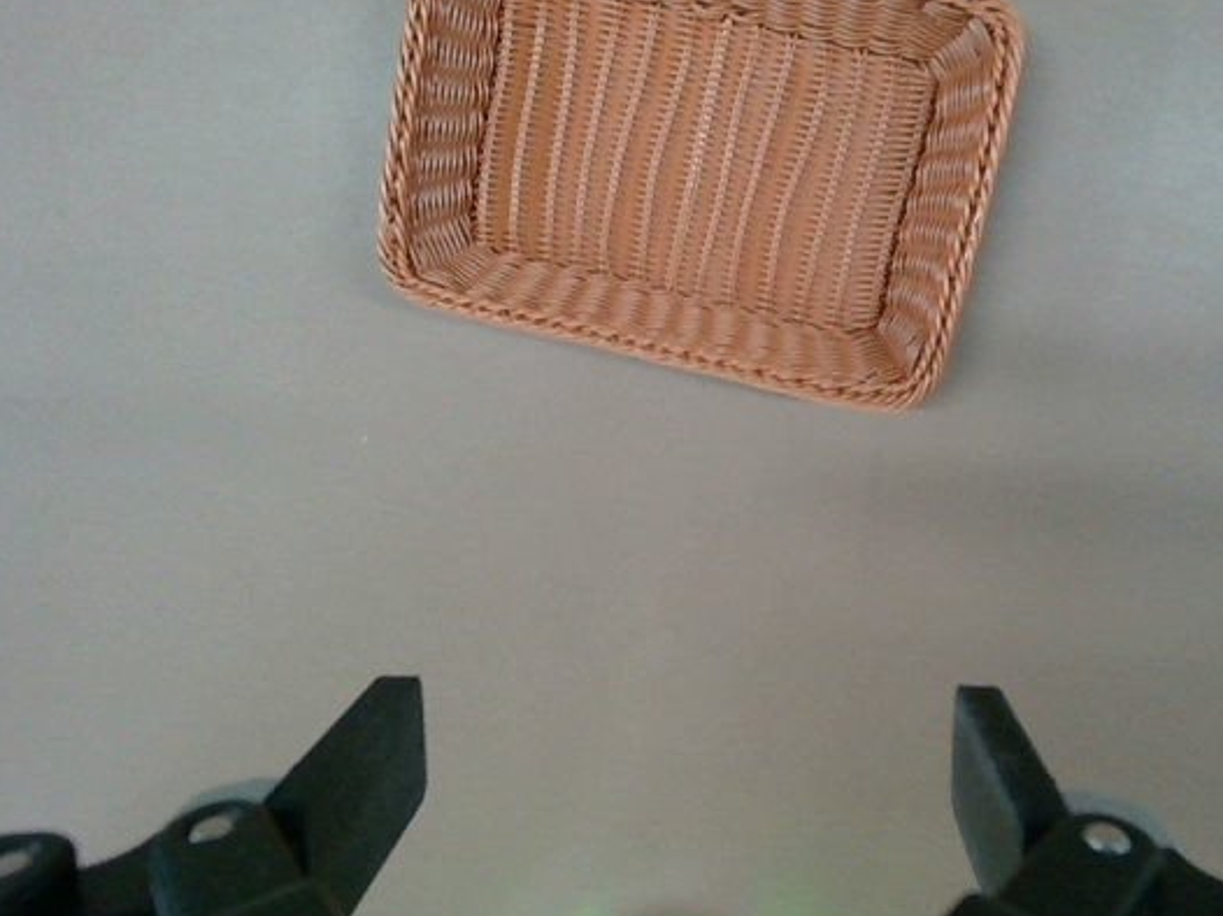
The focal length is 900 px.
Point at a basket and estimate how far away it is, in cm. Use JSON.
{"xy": [689, 140], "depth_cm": 57.2}
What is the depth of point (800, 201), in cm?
57.7
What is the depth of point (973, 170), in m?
0.51
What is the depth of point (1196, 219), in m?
0.57
